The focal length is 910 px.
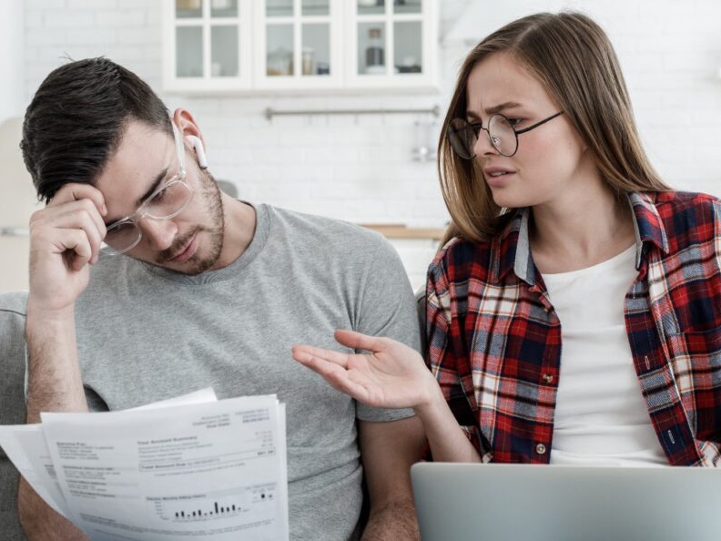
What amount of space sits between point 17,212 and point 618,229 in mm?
3839

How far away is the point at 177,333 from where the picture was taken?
4.84 feet

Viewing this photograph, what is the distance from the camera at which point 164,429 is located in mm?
995

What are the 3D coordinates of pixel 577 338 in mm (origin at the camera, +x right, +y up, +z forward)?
(362, -113, 1503)

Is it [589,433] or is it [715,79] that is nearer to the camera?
[589,433]

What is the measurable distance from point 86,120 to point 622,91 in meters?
0.90

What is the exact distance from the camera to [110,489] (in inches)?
41.8

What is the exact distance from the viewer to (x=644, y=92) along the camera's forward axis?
4.68 metres

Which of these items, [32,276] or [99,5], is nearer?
[32,276]

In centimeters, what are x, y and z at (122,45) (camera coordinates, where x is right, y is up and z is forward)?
(-135, 127, 517)

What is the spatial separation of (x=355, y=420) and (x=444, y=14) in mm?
3782

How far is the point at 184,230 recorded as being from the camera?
4.81ft

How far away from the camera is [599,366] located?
1.47m

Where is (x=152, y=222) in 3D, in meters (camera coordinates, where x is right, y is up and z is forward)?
(-0.33, 0.07, 1.43)

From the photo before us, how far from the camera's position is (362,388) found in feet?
4.10

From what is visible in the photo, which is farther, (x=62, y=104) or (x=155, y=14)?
(x=155, y=14)

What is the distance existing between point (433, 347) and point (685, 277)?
1.43 ft

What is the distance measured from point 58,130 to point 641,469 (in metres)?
0.97

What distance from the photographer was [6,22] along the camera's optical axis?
5.09 metres

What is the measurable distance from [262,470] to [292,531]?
0.43 meters

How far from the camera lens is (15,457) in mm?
1101
